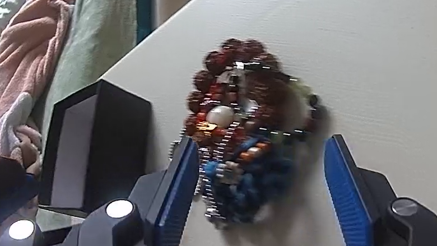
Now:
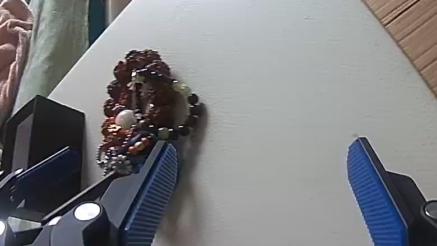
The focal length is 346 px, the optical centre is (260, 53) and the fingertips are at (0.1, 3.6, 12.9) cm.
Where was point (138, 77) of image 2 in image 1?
[240, 70]
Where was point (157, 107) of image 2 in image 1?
[266, 106]
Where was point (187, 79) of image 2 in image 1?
[302, 77]
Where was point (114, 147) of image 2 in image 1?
[205, 148]
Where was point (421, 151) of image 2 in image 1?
out of view
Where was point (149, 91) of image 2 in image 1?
[257, 88]
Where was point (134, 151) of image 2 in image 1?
[249, 158]
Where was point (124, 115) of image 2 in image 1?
[220, 112]
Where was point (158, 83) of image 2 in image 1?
[270, 79]
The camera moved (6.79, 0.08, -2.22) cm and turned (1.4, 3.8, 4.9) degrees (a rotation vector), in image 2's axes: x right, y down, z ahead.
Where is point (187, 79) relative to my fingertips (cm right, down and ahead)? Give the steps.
In image 1: (302, 77)
Lens distortion: small
Corrected for the turn = (302, 77) rotated by (-1.4, -3.8, -4.9) degrees = (281, 83)
Disparity in x = 281 - 187 = 94 px
Pixels from centre = 281 - 260 = 21 px
Depth = (focal length · move right - pixels from centre · move ahead) / disparity = (346 · 6.79 - 21 · (-2.22)) / 94 = (2349.34 - (-46.62)) / 94 = 2395.96 / 94 = 25.5 cm
Right of the camera = (x - centre x) · depth / focal length = (187 - 260) · 25.5 / 346 = -5.4 cm
Down from the camera = (y - centre y) · depth / focal length = (79 - 53) · 25.5 / 346 = 1.9 cm
Offset = (right, down, depth) - fingertips = (-5.4, 1.9, 25.5) - (0.1, 3.6, 12.9) = (-5.5, -1.7, 12.6) cm
Between the fingers? no
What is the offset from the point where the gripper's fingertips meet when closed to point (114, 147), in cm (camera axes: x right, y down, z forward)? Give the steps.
In image 1: (205, 148)
Lens distortion: too large to triangulate
Depth ≈ 24.5 cm
Right of the camera ≈ -11.4 cm
Down from the camera ≈ 7.3 cm
Offset = (right, down, depth) - fingertips = (-11.4, 7.3, 24.5) - (0.1, 3.6, 12.9) = (-11.5, 3.7, 11.6) cm
Between the fingers? no
